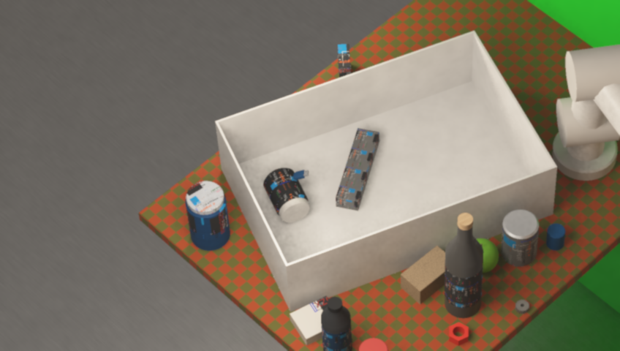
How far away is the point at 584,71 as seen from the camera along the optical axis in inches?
161.27

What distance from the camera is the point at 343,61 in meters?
4.530

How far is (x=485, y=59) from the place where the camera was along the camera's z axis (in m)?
4.420

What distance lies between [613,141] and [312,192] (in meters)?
0.655

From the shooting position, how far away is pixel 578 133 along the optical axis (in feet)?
14.071

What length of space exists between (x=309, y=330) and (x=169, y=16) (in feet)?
6.463

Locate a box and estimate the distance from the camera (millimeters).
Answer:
(357, 169), 4398 millimeters

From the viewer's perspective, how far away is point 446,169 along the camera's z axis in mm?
4430

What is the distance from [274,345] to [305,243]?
3.242ft

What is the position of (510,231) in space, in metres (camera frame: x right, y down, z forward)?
(0.410, 0.114, 4.199)

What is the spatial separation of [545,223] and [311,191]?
1.651ft

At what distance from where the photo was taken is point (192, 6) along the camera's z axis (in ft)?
19.558

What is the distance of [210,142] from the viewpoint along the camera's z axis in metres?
5.666

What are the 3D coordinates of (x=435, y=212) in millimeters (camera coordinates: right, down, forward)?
(254, 75, 4165)

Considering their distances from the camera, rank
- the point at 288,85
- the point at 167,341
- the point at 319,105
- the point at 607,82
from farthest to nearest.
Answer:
the point at 288,85
the point at 167,341
the point at 319,105
the point at 607,82

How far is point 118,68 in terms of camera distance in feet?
19.149

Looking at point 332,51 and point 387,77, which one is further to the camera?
point 332,51

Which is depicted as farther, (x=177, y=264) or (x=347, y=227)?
(x=177, y=264)
